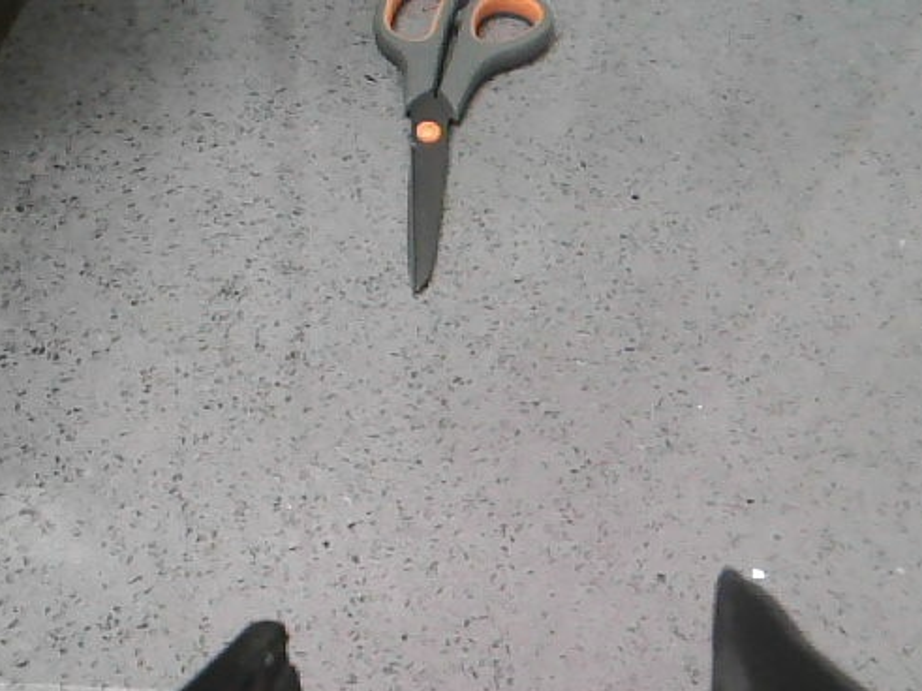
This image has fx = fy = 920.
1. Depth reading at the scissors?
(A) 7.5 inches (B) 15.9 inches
(B) 15.9 inches
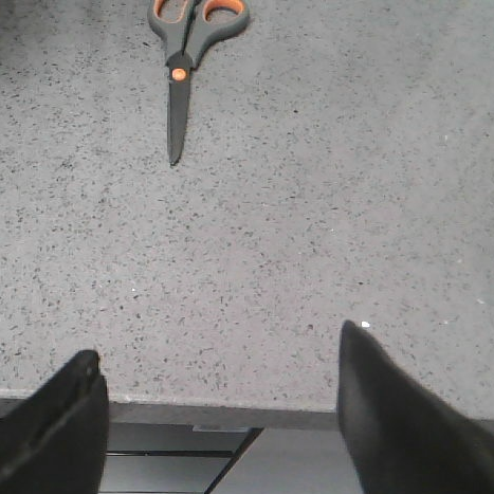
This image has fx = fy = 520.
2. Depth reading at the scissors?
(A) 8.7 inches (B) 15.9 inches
(B) 15.9 inches
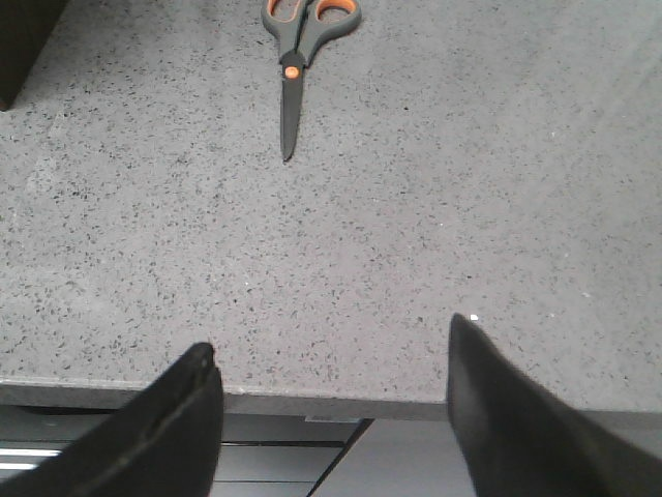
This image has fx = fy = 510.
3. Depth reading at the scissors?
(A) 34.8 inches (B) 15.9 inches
(B) 15.9 inches
